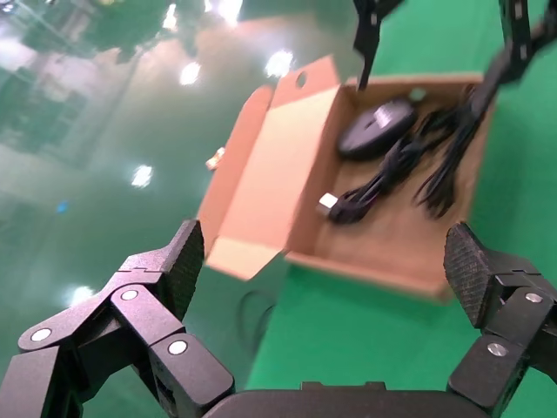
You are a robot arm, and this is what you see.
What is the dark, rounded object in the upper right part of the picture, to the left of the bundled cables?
A computer mouse.

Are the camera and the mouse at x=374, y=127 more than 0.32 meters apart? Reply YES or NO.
YES.

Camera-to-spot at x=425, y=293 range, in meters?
0.34 meters.

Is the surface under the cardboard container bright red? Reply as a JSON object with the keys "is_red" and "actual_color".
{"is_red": false, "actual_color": "green"}

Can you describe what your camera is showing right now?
An open cardboard box holding a dark computer mouse and black cables sits on a green surface beside a shiny green floor, with black gripper fingers in the foreground.

